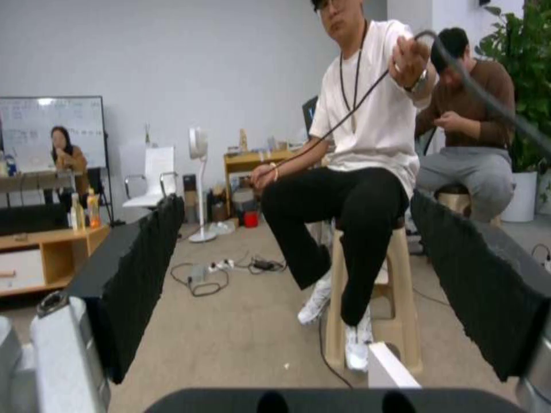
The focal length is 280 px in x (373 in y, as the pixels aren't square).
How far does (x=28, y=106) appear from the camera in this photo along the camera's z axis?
171.43 inches

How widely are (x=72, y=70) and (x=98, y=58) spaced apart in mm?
443

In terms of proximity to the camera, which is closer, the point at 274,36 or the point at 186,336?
the point at 186,336

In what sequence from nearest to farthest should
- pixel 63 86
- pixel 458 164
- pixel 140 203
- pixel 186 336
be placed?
pixel 186 336 < pixel 458 164 < pixel 140 203 < pixel 63 86

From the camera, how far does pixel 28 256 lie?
5.837ft

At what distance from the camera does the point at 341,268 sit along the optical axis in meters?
1.129

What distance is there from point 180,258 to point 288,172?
5.870ft

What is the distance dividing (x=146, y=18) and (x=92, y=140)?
1.780 m

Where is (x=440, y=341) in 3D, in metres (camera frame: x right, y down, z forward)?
(0.738, 0.468, 1.261)

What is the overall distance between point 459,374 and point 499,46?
3.291 m

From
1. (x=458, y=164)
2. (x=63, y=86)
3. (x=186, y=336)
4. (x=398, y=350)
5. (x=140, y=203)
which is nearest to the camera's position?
(x=398, y=350)

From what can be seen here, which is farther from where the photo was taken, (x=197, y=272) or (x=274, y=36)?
(x=274, y=36)

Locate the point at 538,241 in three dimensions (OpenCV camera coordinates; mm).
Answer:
(2247, 244, 2411)

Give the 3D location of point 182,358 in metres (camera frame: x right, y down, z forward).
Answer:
(-0.451, 0.546, 1.306)

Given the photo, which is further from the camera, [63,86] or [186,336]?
[63,86]

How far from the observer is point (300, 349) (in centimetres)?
129.6

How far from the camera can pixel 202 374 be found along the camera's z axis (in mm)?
1195

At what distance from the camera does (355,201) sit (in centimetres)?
90.3

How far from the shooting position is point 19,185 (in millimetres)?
2926

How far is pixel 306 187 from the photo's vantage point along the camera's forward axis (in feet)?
4.054

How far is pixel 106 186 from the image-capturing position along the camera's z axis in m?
4.549

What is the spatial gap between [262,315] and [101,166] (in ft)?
13.785

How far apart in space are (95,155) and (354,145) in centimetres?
480.9
